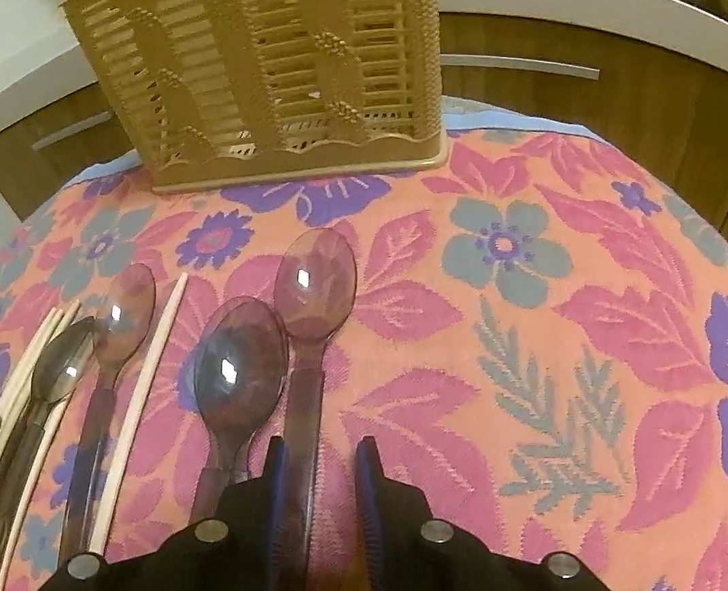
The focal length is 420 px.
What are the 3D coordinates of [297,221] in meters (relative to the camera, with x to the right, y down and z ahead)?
(-0.032, -0.037, 0.204)

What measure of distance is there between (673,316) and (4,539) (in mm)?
310

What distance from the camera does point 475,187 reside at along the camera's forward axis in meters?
0.21

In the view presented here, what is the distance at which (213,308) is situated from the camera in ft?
0.57

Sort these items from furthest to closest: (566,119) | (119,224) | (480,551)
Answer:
1. (566,119)
2. (119,224)
3. (480,551)

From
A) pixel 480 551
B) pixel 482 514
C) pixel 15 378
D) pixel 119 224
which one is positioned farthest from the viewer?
pixel 119 224

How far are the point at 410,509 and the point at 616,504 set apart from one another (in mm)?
79

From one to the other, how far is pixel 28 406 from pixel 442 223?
0.22 meters

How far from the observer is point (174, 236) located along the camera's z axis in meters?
0.21

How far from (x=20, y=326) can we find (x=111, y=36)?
0.17 m

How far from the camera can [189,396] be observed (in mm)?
146

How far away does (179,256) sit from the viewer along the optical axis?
199mm

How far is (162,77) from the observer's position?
0.18 metres

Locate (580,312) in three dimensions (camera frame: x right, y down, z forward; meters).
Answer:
(0.088, 0.004, 0.154)

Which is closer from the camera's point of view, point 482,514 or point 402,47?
point 482,514

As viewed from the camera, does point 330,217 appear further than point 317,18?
Yes

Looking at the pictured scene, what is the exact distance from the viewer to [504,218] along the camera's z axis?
191 mm

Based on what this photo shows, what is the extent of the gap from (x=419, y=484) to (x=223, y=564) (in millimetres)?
72

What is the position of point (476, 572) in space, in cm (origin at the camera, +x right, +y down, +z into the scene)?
(2.1, 4.8, 6.0)

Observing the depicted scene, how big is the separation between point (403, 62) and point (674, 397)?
184 mm

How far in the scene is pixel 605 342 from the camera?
0.14m

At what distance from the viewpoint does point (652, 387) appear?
12.9 cm

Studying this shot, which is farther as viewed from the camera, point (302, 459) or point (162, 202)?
point (162, 202)
